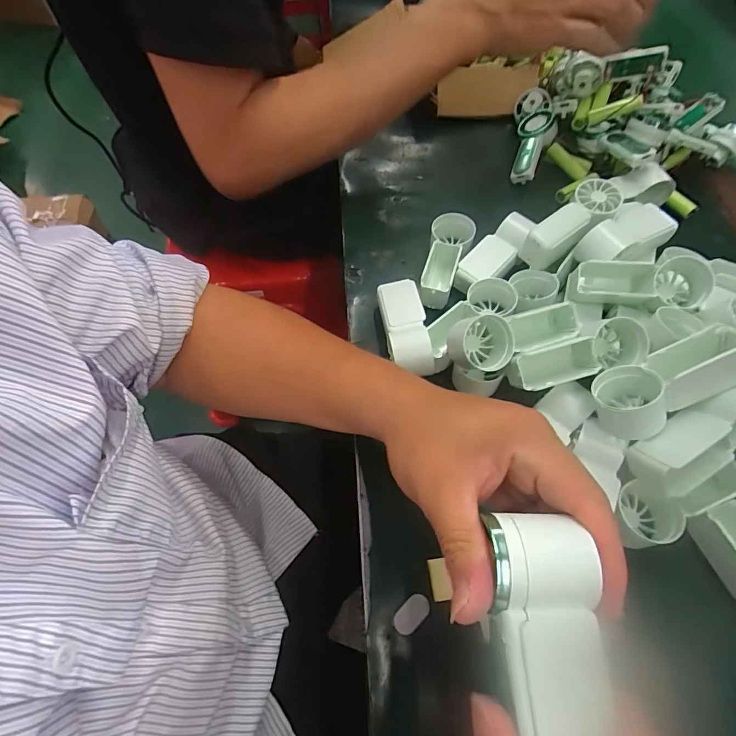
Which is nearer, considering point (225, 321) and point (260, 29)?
point (225, 321)

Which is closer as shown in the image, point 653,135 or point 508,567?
point 508,567

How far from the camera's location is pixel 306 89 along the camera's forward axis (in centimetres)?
37.5

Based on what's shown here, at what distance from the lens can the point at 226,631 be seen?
0.27 m

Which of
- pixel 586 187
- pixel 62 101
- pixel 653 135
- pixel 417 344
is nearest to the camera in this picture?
pixel 417 344

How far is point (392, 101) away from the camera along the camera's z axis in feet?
1.29

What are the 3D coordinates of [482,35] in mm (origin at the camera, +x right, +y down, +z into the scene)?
(102, -297, 385)

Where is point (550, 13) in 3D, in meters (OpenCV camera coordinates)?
(0.150, -0.290, 0.353)

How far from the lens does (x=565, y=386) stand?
1.010 ft

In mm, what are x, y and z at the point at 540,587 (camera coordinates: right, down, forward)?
(69, 88, 173)

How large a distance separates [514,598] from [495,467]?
0.179ft

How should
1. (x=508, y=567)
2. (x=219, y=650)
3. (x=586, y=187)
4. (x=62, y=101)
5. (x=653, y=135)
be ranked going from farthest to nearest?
(x=62, y=101) → (x=653, y=135) → (x=586, y=187) → (x=219, y=650) → (x=508, y=567)

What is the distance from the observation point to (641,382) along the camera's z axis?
0.948ft

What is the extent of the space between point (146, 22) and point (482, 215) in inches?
13.80

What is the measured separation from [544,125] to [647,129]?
10.0 cm

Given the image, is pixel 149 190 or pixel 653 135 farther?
pixel 149 190

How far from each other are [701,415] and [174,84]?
47.2 centimetres

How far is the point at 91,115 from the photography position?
635 mm

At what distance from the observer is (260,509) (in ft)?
1.44

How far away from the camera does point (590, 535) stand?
0.18m

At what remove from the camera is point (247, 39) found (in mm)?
352

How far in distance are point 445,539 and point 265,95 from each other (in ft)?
1.25

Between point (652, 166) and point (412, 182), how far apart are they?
9.56 inches
